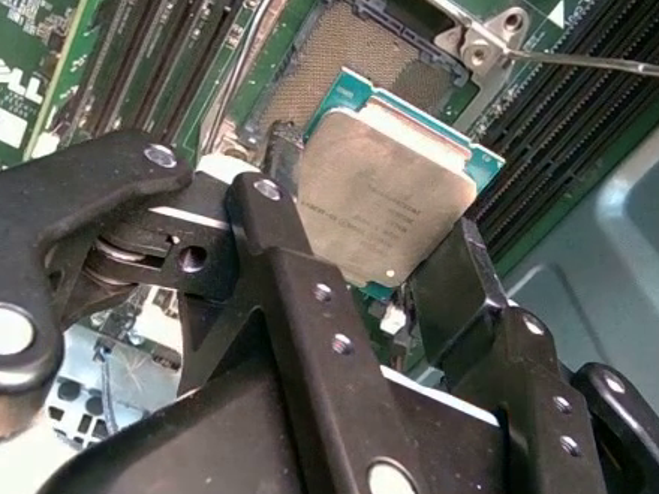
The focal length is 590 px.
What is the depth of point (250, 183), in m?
0.11
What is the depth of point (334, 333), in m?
0.08
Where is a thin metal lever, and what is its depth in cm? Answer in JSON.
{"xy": [620, 63], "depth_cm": 13.6}
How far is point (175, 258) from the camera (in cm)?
10.5
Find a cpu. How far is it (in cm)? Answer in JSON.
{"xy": [396, 199], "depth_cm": 14.5}
